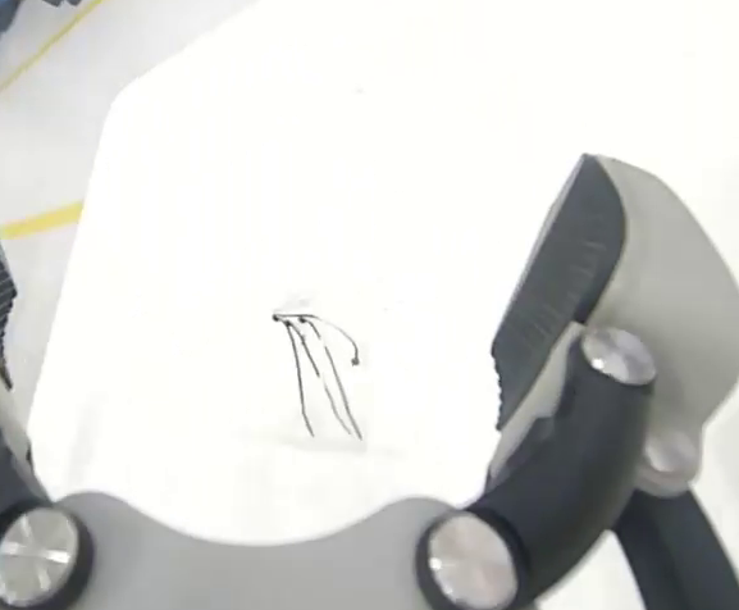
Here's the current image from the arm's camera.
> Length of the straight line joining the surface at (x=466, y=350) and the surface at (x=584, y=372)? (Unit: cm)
28.2 centimetres
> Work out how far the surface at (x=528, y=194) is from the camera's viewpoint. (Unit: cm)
35.3 centimetres
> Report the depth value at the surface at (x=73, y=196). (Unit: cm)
242.6 centimetres
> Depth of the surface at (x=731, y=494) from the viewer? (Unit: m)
0.286 metres
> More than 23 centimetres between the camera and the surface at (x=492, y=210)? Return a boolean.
True
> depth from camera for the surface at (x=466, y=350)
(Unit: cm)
36.5 centimetres
